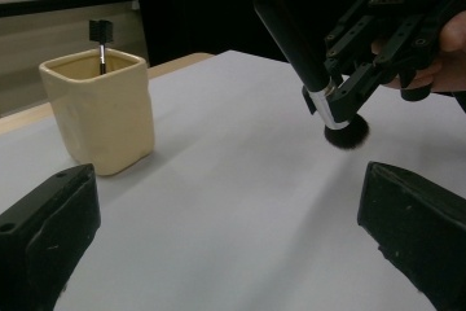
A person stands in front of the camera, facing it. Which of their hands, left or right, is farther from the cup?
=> left
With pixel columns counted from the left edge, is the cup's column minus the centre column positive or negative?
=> negative
